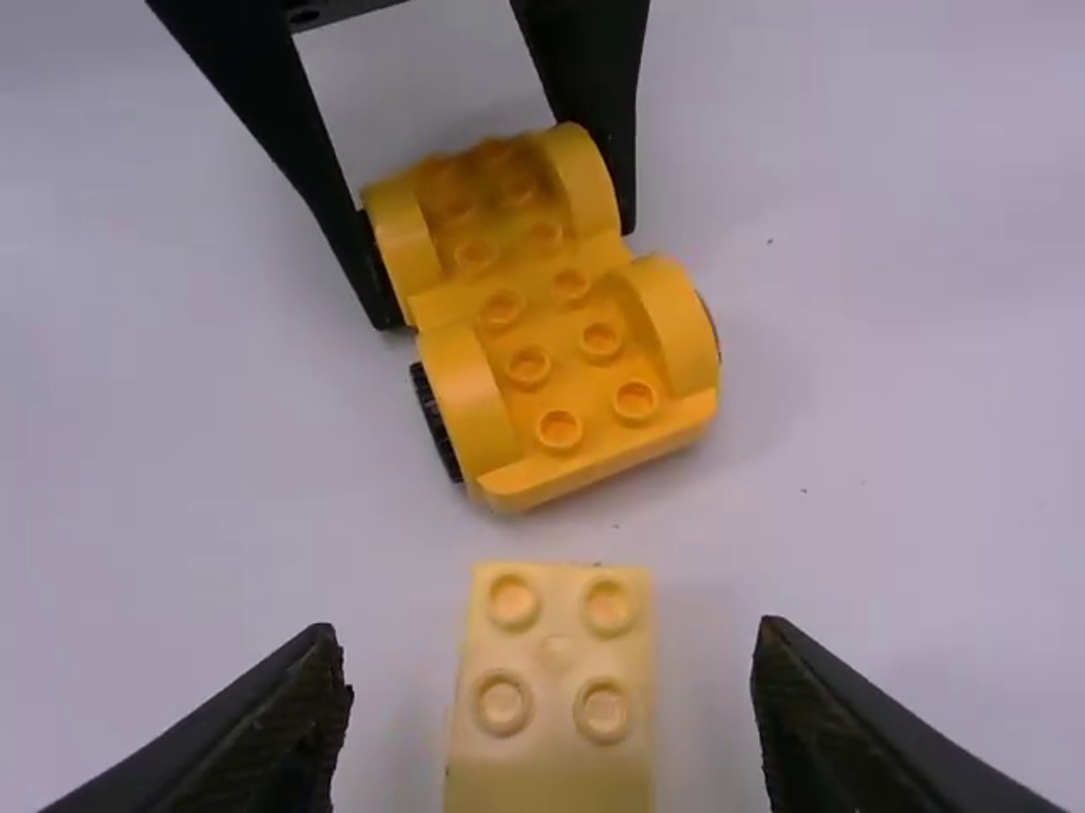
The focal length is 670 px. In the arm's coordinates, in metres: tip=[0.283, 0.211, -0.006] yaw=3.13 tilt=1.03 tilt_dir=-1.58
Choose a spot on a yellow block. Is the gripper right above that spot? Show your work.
Yellow block: pixel (555, 686)
Spot straight below the gripper: (550, 680)
Error right in the image ≈ 0.001 m
Error up in the image ≈ -0.001 m
Image right, in the arm's axes = (cos(yaw), sin(yaw)) = (cos(3.13), sin(3.13)) = (-1.000, 0.012)
Image up, in the arm's axes = (-sin(yaw), cos(yaw)) = (-0.012, -1.000)
Move = error right × image right + error up × image up = 0.001 × (-1.000, 0.012) + (-0.001) × (-0.012, -1.000) = (-0.001, 0.001) m
Goal = tip + move = (0.283, 0.211) + (-0.001, 0.001) = (0.282, 0.212) m
Length of the move = √((-0.001)² + 0.001²) = 0.001 m
Lined up (within 0.02 m)? 0.001 < 0.02, so yes
